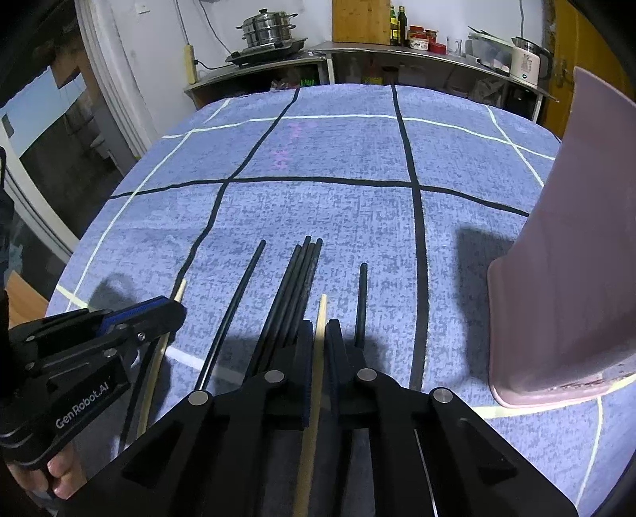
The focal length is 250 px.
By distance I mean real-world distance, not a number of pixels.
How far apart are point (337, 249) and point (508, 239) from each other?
131 millimetres

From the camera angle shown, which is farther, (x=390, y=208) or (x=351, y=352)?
(x=390, y=208)

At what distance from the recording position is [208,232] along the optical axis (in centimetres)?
18.1

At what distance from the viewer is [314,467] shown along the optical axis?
88 millimetres

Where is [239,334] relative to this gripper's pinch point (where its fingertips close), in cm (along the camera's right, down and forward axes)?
(-4.6, 0.2, 0.4)

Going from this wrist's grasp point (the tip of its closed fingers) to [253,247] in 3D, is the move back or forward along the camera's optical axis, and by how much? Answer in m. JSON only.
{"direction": "forward", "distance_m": 0.036}

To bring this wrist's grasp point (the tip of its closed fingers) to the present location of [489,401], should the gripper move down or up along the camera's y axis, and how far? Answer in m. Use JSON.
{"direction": "down", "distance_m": 0.034}

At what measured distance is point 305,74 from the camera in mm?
844

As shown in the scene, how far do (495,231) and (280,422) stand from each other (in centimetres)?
18.1

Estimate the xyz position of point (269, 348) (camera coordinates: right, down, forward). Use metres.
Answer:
(-0.025, 0.044, 0.126)

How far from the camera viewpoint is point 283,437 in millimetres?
99

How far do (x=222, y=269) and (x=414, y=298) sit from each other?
12.5 cm

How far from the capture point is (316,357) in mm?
121

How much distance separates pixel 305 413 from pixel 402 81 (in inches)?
57.35

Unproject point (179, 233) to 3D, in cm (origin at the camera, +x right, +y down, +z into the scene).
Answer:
(-11.7, -2.9, 18.5)

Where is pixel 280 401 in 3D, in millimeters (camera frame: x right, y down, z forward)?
(-12, 43, 70)

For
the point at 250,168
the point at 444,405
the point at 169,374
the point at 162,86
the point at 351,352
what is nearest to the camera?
the point at 444,405

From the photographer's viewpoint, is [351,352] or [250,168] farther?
[250,168]

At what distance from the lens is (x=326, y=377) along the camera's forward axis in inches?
4.50

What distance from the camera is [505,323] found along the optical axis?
0.333 feet

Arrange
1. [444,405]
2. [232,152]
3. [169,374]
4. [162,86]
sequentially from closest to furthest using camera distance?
[444,405], [169,374], [232,152], [162,86]

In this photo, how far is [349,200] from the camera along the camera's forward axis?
0.577 ft

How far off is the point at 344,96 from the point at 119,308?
0.395 meters

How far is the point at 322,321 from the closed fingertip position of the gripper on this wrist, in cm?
0.8

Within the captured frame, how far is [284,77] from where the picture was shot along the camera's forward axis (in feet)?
2.927

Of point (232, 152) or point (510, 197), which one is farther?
point (232, 152)

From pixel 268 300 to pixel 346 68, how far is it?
4.405 feet
